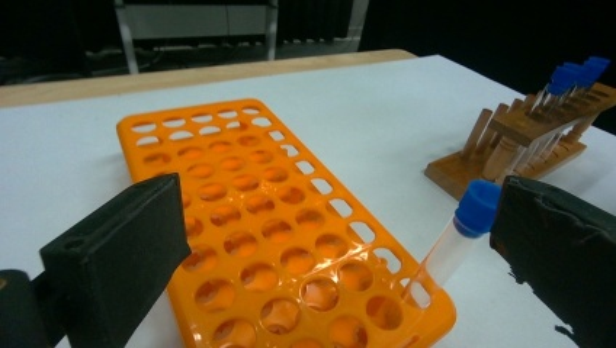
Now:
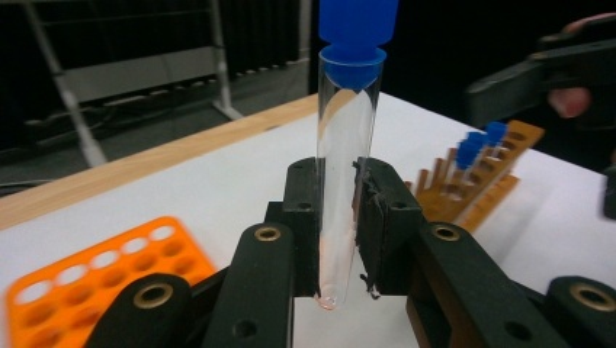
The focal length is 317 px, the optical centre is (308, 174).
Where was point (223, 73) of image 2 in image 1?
[272, 34]
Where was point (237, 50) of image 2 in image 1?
[288, 16]
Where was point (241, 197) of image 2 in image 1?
[310, 113]
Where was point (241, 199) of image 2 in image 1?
[310, 114]
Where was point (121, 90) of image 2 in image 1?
[174, 34]
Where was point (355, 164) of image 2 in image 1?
moved
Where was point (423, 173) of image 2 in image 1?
[503, 105]
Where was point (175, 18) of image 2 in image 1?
out of view
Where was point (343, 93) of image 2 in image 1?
moved
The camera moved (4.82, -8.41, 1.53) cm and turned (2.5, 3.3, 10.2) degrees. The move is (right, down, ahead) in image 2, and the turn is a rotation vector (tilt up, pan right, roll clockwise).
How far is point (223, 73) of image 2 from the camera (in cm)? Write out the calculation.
Match in image 1: (272, 34)
Lens distortion: small
Without the rotation = (272, 34) rotated by (-2.5, -3.3, -10.2) degrees = (231, 59)
Shift in y = 59 - 73 = -14 px
Pixels from centre = 59 - 174 = -115 px
Depth = (focal length × move down - pixels from centre × move ahead) / shift = (317 × (-8.41) - (-115) × 1.53) / (-14) = (-2665.97 - (-175.95)) / (-14) = -2490.02 / (-14) = 177.9 cm
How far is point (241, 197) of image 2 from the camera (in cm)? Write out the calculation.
Match in image 1: (310, 113)
Lens distortion: small
Without the rotation = (310, 113) rotated by (-2.5, -3.3, -10.2) degrees = (282, 129)
Shift in y = 129 - 197 = -68 px
Pixels from centre = 129 - 174 = -45 px
Depth = (focal length × move down - pixels from centre × move ahead) / shift = (317 × (-8.41) - (-45) × 1.53) / (-68) = (-2665.97 - (-68.85)) / (-68) = -2597.12 / (-68) = 38.2 cm
